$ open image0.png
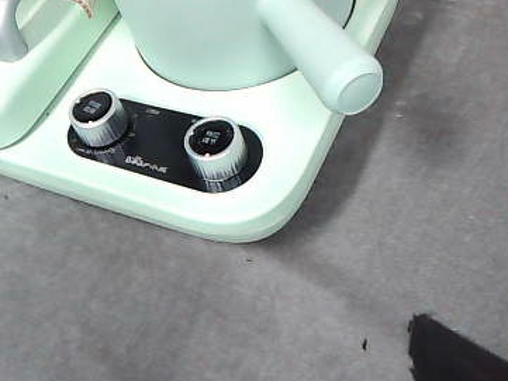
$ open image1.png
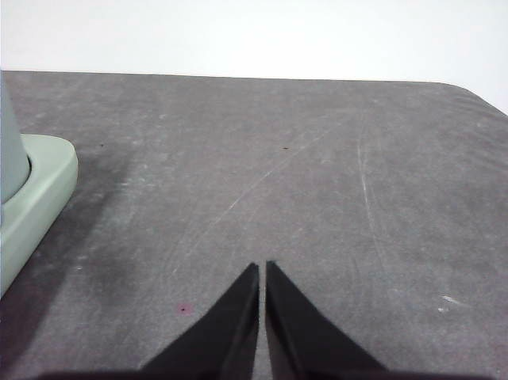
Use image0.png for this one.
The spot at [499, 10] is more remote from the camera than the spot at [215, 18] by 11.6 cm.
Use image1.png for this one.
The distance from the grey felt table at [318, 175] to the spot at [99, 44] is 48.9 cm.
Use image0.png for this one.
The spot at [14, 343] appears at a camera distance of 38.6 cm.
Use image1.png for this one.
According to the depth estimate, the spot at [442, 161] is 44.0 cm from the camera.
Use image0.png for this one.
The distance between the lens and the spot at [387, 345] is 34.7 cm.
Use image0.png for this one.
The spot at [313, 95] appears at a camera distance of 38.3 cm.
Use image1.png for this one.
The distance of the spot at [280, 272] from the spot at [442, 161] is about 39.6 cm.
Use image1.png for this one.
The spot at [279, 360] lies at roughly 9.5 cm from the camera.
